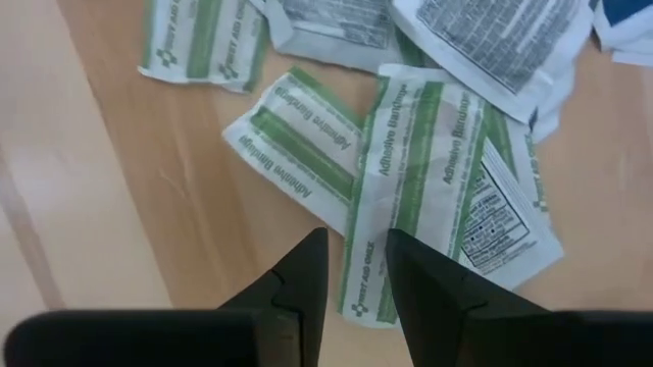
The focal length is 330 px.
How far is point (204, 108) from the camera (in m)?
0.109
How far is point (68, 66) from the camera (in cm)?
10.8
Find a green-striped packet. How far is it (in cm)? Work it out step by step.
Location: (293, 138)
Opposite edges: (279, 187), (344, 105)
Size in pixels = √((344 - 279)² + (187 - 105)²) = 105 px
Actual size ≈ 3.3 cm
Depth = focal length × actual size / size in pixels = 330 × 3.3 / 105 = 10.4 cm
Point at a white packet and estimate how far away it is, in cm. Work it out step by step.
Location: (205, 47)
Opposite edges: (146, 32), (265, 49)
Size in pixels = √((265 - 146)² + (49 - 32)²) = 120 px
Actual size ≈ 3.8 cm
Depth = focal length × actual size / size in pixels = 330 × 3.8 / 120 = 10.4 cm
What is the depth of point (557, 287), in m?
0.117
